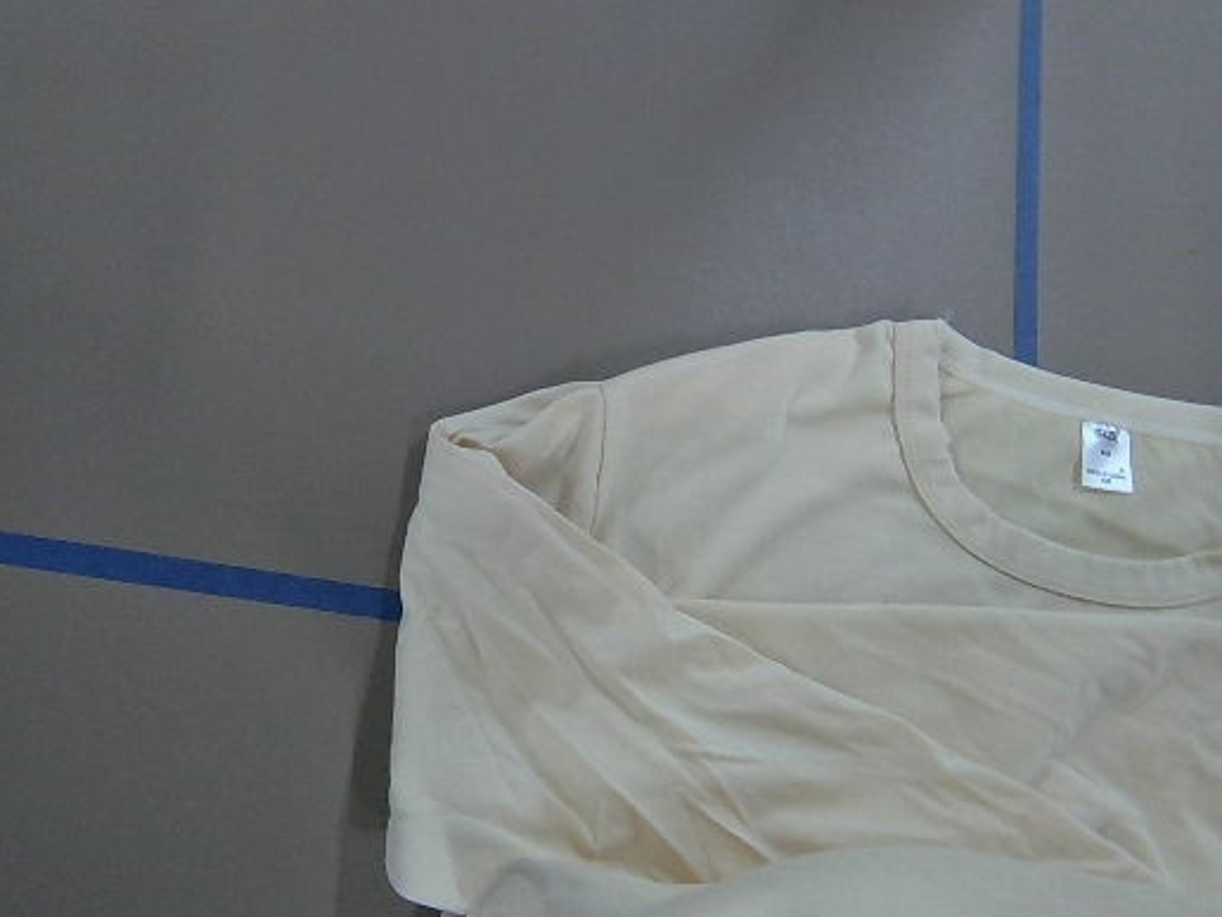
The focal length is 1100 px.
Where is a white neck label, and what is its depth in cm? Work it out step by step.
Pixel: (1107, 446)
Endpoints: (1108, 425), (1108, 489)
Size in the image = 489 - 425 = 64 px
Real size ≈ 2.2 cm
Distance from the camera = focal length · real size / size in the image = 1100 · 2.2 / 64 = 37.8 cm
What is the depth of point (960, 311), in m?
0.368
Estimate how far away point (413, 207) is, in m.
0.330
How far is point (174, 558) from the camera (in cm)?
29.1
